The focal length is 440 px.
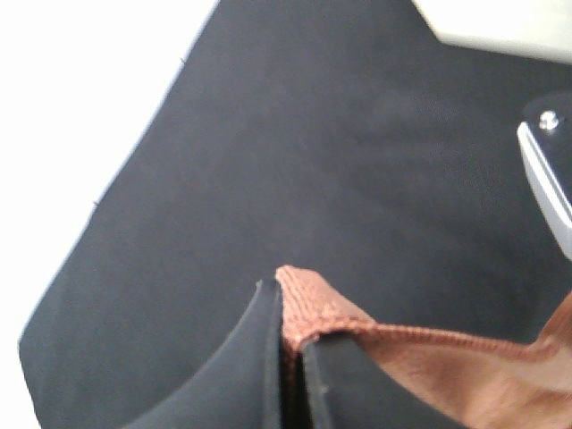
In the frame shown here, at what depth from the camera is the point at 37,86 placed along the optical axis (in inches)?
33.78

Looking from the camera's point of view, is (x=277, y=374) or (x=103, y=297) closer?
(x=277, y=374)

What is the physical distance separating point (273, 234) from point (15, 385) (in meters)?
0.673

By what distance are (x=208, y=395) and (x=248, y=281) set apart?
24.75 inches

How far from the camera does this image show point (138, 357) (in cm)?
77.0

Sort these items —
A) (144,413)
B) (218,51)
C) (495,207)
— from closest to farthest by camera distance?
(495,207) → (144,413) → (218,51)

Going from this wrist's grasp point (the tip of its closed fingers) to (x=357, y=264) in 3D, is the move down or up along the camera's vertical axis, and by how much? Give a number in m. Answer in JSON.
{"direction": "down", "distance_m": 0.062}

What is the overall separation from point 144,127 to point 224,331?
54.8cm

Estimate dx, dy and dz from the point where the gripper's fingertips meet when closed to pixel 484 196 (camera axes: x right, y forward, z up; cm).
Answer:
(23.3, 39.4, 3.0)

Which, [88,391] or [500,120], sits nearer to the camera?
[500,120]

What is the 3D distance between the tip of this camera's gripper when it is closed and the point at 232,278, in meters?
0.600

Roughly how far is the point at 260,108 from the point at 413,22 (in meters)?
0.292

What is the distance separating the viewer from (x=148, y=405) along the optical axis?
2.356ft

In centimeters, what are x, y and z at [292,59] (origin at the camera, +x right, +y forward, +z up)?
(1.5, 79.3, 24.3)

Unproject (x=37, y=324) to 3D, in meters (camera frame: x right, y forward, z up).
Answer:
(-0.554, 1.003, -0.292)

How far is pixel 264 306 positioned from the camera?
0.325ft

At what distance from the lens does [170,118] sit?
0.968 meters

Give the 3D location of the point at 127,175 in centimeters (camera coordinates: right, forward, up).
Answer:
(-35.2, 99.5, 4.4)

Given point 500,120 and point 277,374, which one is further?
point 500,120

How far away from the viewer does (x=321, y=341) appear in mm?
85

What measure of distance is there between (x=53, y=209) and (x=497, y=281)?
0.883 metres

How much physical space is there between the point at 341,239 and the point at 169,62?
0.623m

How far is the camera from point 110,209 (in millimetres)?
989

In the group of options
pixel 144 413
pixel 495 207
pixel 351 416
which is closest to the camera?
pixel 351 416

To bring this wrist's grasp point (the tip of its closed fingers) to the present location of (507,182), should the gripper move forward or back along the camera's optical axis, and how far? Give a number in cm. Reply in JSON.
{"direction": "forward", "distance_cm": 38.5}

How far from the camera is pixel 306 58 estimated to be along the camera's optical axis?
773 millimetres

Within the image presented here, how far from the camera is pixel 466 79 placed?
578 millimetres
